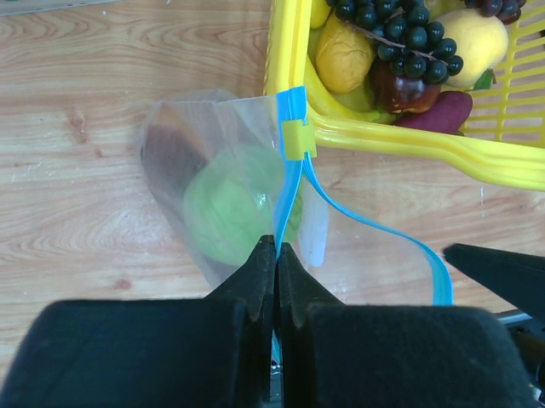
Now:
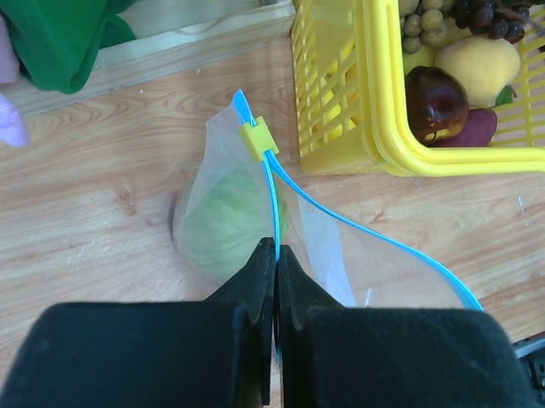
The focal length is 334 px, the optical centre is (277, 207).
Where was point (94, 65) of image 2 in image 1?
out of view
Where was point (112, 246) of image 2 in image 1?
[59, 171]
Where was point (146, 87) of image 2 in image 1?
[109, 9]
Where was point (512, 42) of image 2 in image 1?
[505, 22]
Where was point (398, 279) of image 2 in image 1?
[342, 247]
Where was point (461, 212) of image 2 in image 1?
[420, 193]
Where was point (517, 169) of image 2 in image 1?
[417, 153]
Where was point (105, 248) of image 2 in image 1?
[51, 172]
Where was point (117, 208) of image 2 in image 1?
[67, 134]
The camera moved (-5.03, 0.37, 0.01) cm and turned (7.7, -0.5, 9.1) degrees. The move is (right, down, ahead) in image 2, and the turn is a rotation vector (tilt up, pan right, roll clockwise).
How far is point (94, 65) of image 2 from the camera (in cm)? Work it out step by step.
Same point in image 1: out of view, so can't triangulate
Estimated depth: about 29.4 cm
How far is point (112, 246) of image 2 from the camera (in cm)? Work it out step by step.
Same point in image 1: (59, 171)
Lens distortion: small
Corrected for the turn = (59, 171) rotated by (-7.7, 0.5, -9.1) degrees = (63, 250)
Disparity in x = 63 - 112 = -49 px
Pixels from centre = 63 - 277 = -214 px
Depth = (focal length * move right - pixels from centre * move ahead) / disparity = (334 * (-5.03) - (-214) * 0.01) / (-49) = (-1680.02 - (-2.14)) / (-49) = -1677.88 / (-49) = 34.2 cm
